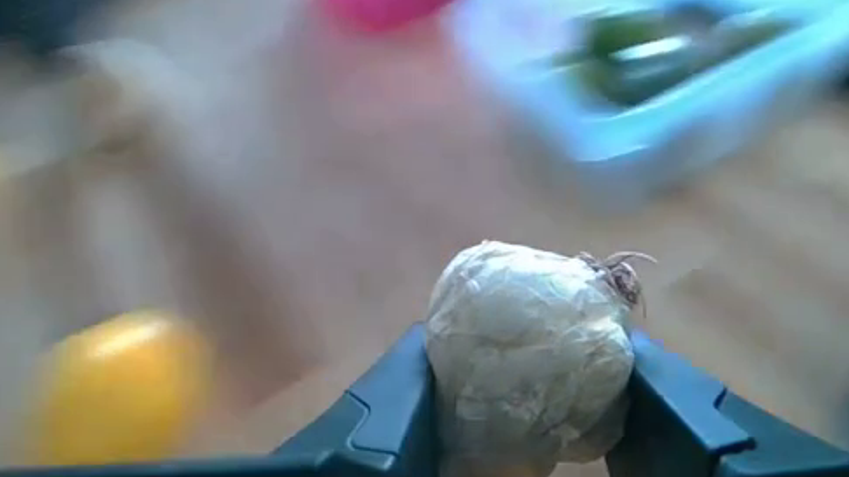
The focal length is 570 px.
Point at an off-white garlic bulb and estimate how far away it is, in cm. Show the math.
Position in the image: (528, 345)
Edges: (430, 362), (627, 379)
Apparent span = √((627 − 430)² + (379 − 362)²) = 198 px
True span ≈ 2.9 cm
Depth = focal length × true span ÷ apparent span = 570 × 2.9 ÷ 198 = 8.3 cm
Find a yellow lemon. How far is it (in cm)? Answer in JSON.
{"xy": [121, 404], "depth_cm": 18.5}
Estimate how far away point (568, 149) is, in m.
0.252
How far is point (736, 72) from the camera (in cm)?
24.1
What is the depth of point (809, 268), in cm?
24.9
